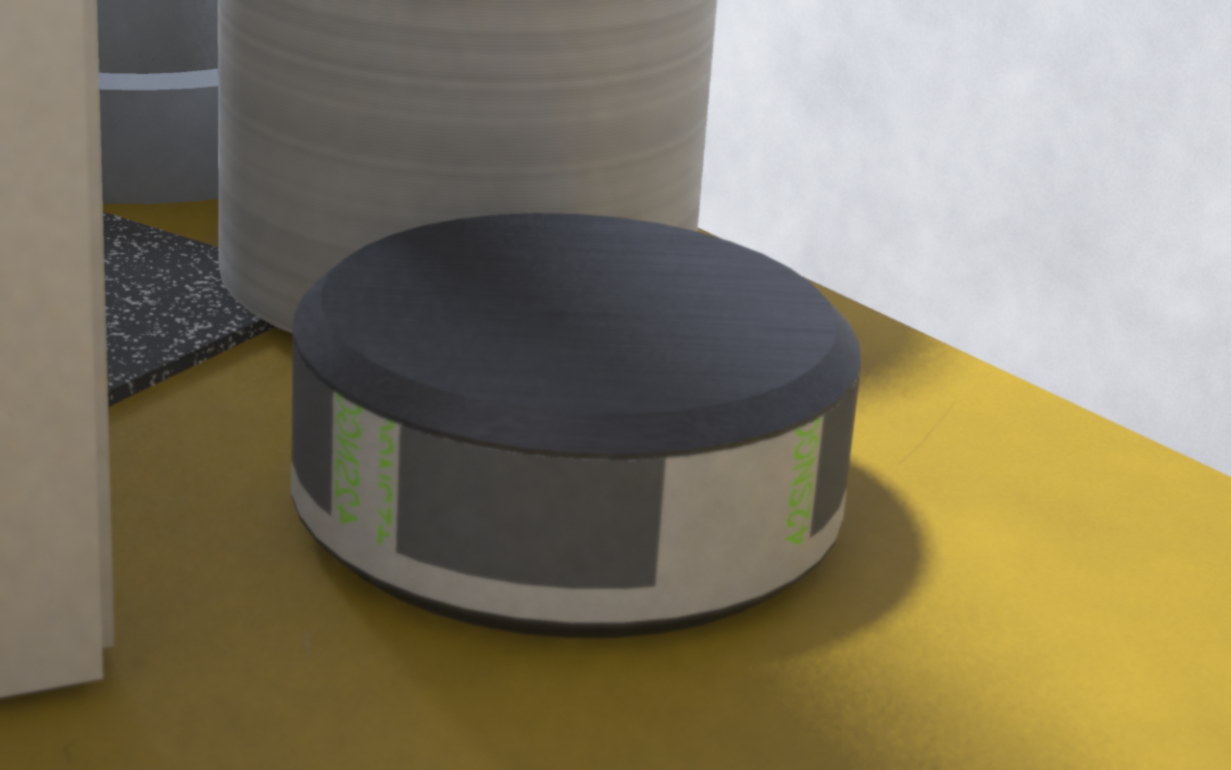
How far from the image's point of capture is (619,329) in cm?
34.1

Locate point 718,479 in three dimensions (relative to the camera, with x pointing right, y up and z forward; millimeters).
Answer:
(14, -13, 319)

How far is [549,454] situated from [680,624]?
1.34 inches

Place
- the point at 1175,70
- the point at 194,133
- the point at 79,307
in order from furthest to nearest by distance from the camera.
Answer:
the point at 1175,70 → the point at 194,133 → the point at 79,307

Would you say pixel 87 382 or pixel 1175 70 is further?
pixel 1175 70

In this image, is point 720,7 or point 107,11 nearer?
point 107,11

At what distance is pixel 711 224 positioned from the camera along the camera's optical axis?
3.012 feet

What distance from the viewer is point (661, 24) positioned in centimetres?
39.5

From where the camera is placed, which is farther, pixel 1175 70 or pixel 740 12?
pixel 740 12

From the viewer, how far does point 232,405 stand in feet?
1.280

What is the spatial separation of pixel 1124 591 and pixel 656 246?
9.0 centimetres

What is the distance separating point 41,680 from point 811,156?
595 millimetres

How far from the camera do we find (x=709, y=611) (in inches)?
12.92

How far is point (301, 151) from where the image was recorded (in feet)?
1.302

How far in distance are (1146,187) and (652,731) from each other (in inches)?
19.02

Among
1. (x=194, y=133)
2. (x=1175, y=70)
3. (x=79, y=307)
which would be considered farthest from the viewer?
(x=1175, y=70)

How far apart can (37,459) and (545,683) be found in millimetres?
75

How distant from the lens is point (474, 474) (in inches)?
12.42

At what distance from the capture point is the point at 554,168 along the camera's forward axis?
39.3 centimetres

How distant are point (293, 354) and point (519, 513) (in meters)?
0.048

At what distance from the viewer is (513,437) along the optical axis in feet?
1.027

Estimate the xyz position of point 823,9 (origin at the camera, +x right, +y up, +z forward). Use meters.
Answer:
(0.075, 0.136, 0.844)

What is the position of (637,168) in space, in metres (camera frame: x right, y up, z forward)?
(0.004, 0.037, 0.403)
